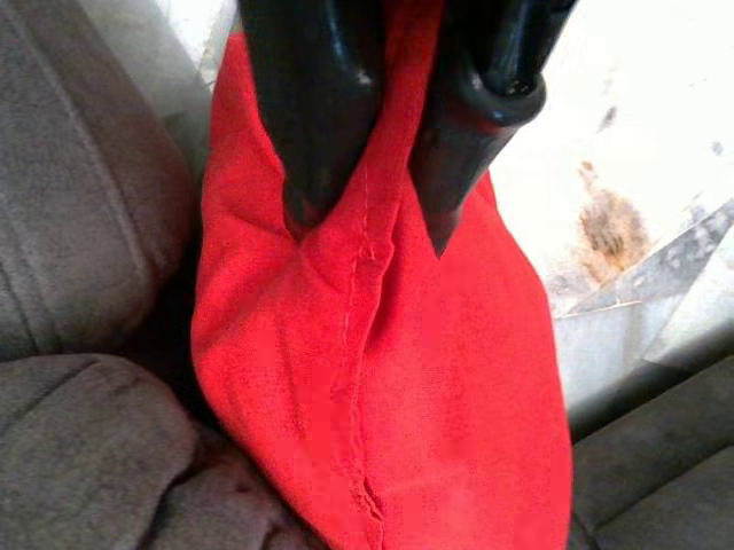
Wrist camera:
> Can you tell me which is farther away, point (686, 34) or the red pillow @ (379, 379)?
Point (686, 34).
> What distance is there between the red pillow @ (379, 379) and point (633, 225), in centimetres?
Roughly 78.8 cm.
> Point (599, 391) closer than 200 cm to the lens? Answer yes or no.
Yes.
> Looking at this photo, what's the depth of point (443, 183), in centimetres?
Roughly 6.5 cm.
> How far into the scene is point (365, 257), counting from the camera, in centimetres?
Roughly 6.3 cm.
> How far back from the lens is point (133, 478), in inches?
Roughly 3.5 in.
